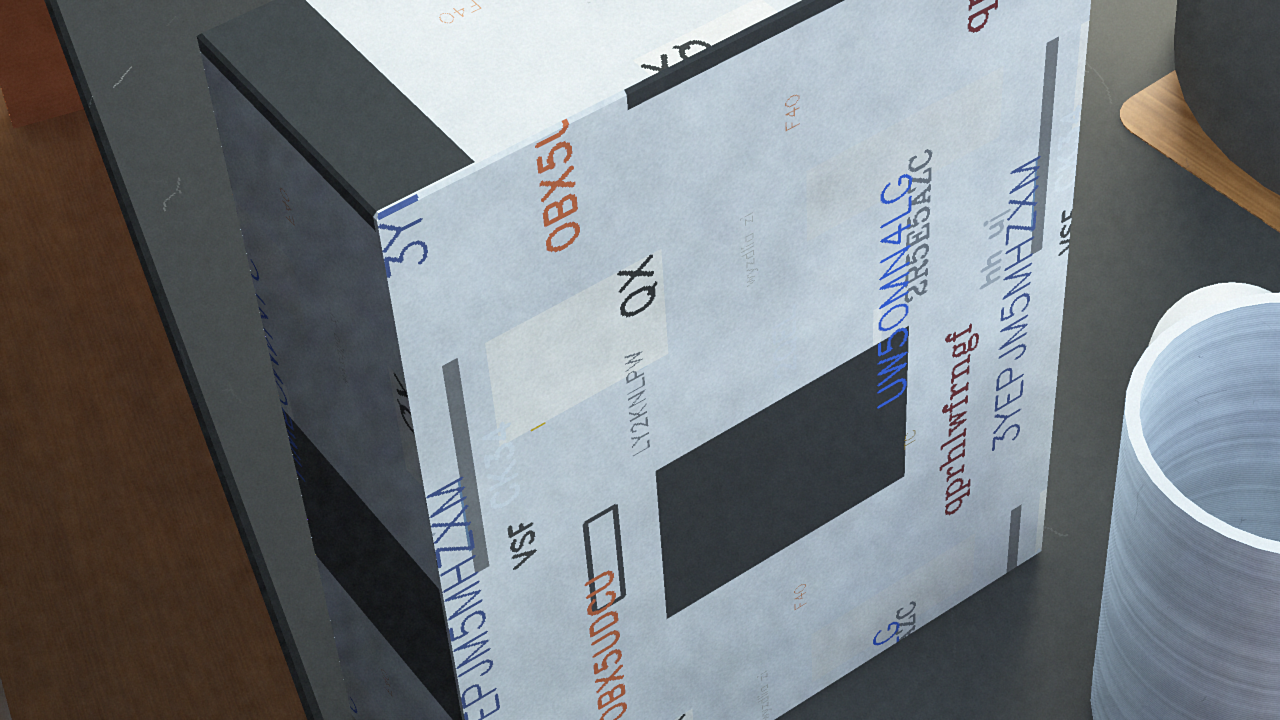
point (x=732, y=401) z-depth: 52.6 centimetres
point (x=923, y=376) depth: 56.4 centimetres
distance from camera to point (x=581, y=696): 55.6 centimetres
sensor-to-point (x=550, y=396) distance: 48.9 centimetres
